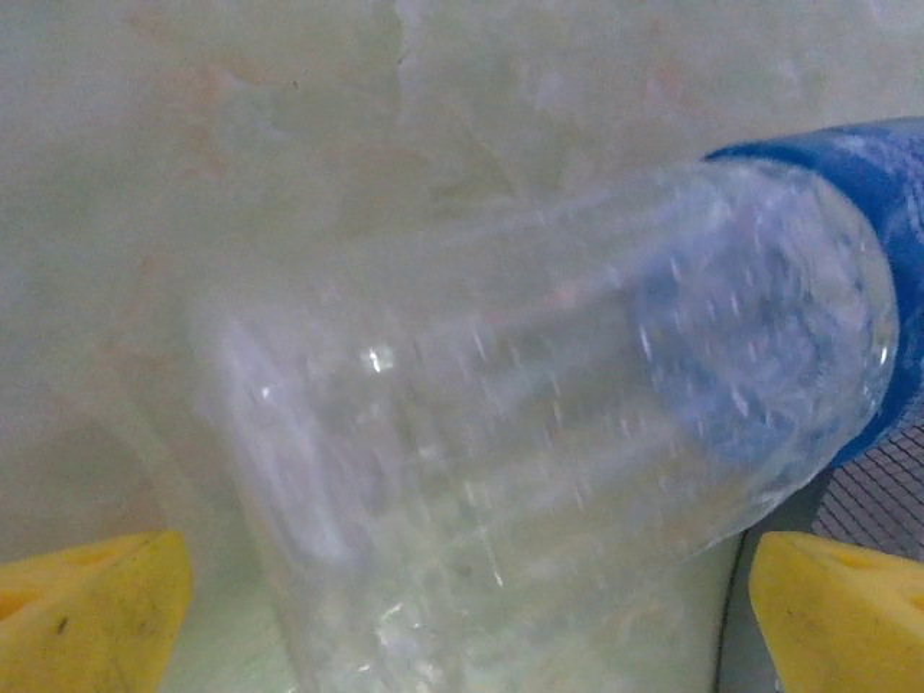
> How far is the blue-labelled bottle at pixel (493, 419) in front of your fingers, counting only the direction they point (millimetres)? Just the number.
25
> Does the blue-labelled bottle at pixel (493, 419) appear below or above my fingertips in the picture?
above
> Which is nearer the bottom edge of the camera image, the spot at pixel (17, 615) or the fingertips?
the spot at pixel (17, 615)
